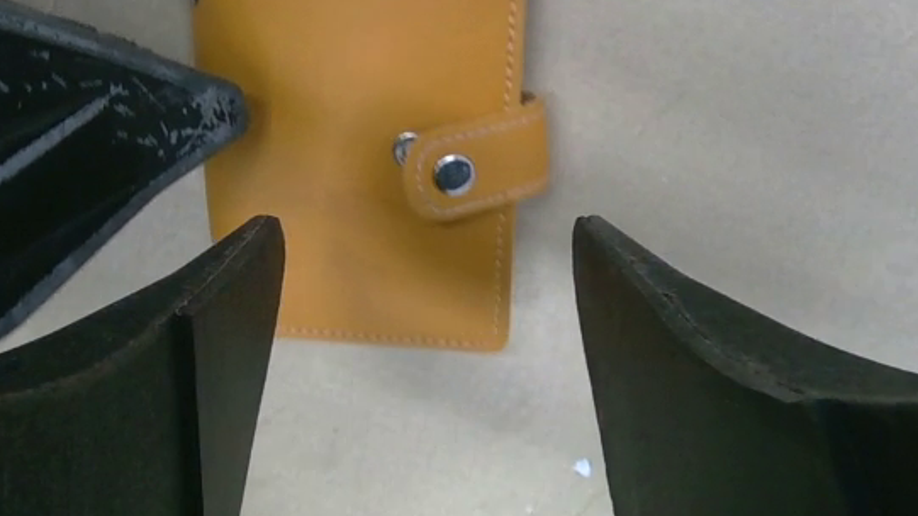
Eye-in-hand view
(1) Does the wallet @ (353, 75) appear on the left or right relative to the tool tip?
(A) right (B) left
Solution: (B) left
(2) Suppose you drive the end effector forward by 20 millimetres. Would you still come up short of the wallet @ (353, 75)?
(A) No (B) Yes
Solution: (B) Yes
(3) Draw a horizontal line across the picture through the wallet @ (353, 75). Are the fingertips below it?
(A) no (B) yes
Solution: (B) yes
